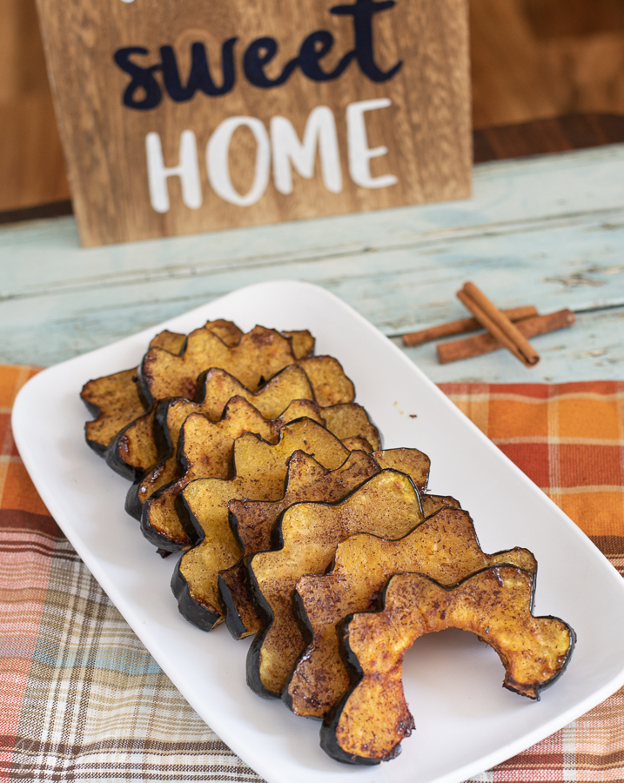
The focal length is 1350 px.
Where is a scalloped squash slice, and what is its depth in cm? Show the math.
Position in the image: (429, 614)
Endpoints: (321, 729), (532, 602)
Apparent size = √((532 - 321)² + (729 - 602)²) = 246 px
Actual size ≈ 9.6 cm
Depth = focal length × actual size / apparent size = 1350 × 9.6 / 246 = 52.7 cm
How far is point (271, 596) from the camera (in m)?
0.54
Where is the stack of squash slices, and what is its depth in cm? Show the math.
Position in the image: (307, 529)
Endpoints: (133, 369), (537, 696)
Apparent size = √((537 - 133)² + (696 - 369)²) = 520 px
Actual size ≈ 21.7 cm
Depth = focal length × actual size / apparent size = 1350 × 21.7 / 520 = 56.3 cm
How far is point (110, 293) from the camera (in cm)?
85.0
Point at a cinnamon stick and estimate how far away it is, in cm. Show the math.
Position in the image: (462, 325)
Endpoints: (403, 341), (535, 308)
Apparent size = √((535 - 403)² + (341 - 308)²) = 136 px
Actual size ≈ 7.9 cm
Depth = focal length × actual size / apparent size = 1350 × 7.9 / 136 = 78.4 cm
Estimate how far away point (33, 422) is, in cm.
68.7
